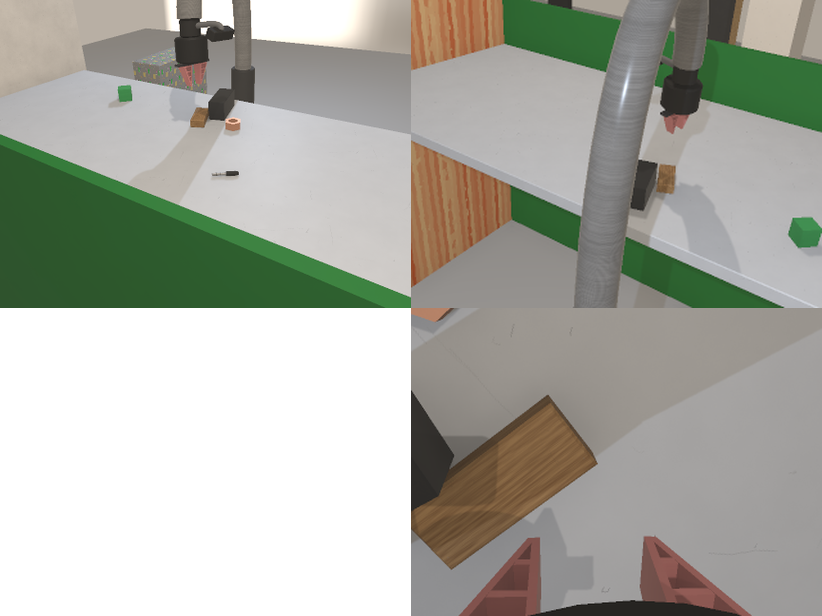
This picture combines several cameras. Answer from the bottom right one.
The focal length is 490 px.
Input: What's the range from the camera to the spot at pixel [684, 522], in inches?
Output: 10.9 in
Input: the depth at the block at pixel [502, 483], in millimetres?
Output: 225 mm
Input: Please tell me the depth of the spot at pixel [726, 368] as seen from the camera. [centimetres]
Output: 25.0 cm
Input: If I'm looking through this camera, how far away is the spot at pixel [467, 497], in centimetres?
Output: 22.4 cm
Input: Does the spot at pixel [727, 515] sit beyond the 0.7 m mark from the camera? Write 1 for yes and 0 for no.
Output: 0
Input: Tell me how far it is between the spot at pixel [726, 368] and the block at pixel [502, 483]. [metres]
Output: 0.124 m
